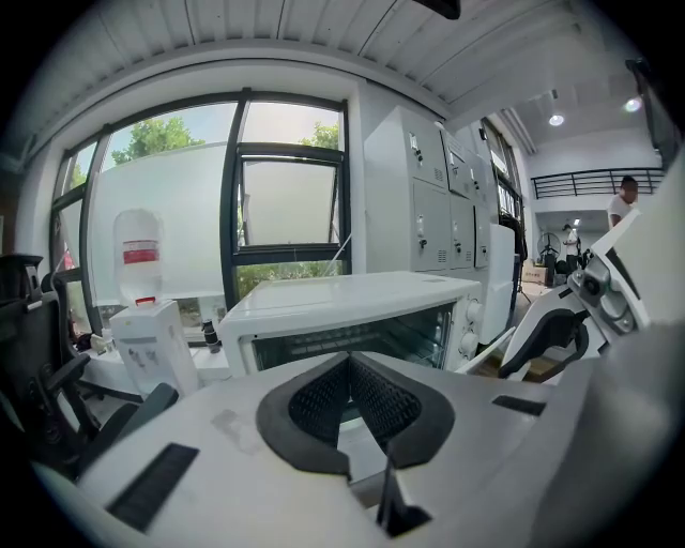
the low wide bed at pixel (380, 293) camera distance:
Low wide bed not found
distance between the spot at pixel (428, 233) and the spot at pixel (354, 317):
0.715 m
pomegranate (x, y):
Not in view
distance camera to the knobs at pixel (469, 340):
0.251 m
